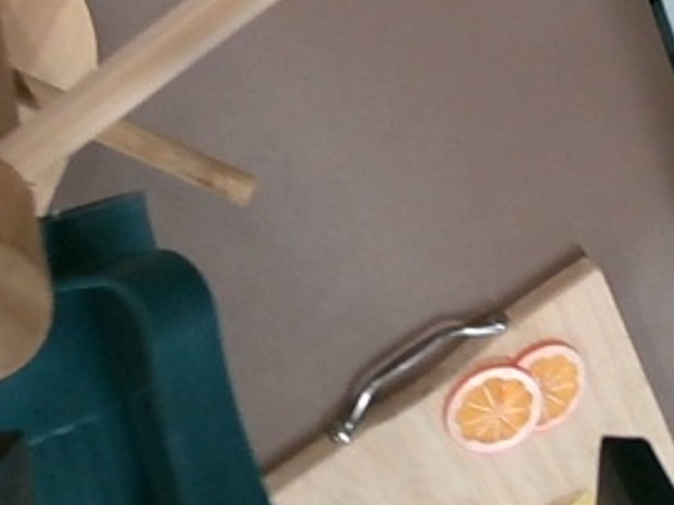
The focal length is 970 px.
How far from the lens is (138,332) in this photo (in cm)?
19.4

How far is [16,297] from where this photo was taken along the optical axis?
147 millimetres

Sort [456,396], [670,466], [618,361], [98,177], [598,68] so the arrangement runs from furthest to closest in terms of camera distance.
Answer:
[670,466]
[618,361]
[456,396]
[598,68]
[98,177]

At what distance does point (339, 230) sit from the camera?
0.503 metres

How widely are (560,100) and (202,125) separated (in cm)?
19.7

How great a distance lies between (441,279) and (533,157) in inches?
3.31

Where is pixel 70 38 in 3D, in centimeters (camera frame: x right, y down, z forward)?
(-11.2, -9.1, 40.4)

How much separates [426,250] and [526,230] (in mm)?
62

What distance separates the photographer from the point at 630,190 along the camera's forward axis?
1.831 feet

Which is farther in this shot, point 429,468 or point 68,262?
point 429,468

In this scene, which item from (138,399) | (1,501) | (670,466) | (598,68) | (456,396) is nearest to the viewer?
(1,501)

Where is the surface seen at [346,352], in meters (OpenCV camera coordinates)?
(0.006, 0.053, 0.535)

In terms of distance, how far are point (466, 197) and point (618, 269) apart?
12.1 cm

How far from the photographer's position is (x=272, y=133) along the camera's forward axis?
0.467 meters

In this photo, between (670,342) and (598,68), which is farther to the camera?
(670,342)

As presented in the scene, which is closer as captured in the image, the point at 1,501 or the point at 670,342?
the point at 1,501

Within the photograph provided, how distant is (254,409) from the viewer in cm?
53.0

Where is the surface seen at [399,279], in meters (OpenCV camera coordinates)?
(0.034, 0.014, 0.528)

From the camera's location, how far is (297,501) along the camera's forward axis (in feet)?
1.784

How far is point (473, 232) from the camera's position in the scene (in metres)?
0.532

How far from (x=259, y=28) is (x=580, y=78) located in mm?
184

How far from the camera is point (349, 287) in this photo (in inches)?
20.43

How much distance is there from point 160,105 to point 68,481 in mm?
269
